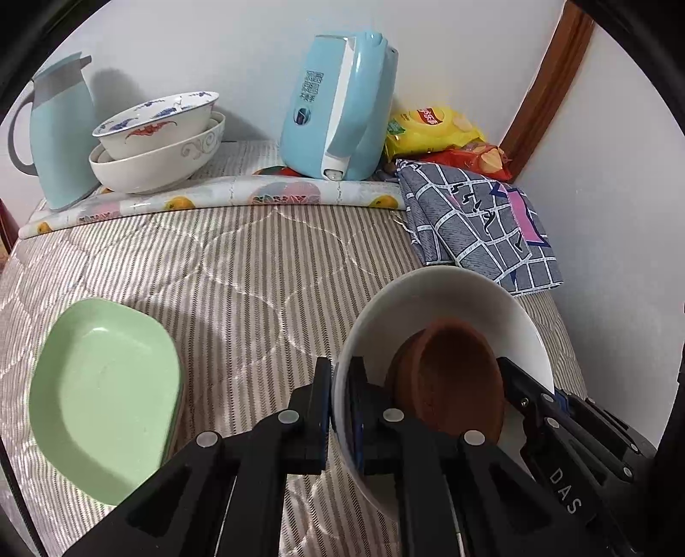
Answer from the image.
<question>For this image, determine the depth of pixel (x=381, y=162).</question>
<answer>36.3 cm</answer>
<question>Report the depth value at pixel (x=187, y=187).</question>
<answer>25.4 cm</answer>
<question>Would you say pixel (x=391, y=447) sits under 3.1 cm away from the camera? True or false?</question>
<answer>false</answer>
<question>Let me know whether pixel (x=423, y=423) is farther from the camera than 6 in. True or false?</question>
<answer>false</answer>
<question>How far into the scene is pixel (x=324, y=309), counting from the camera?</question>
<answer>23.0 cm</answer>
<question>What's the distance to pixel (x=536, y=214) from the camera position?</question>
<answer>34.2 cm</answer>
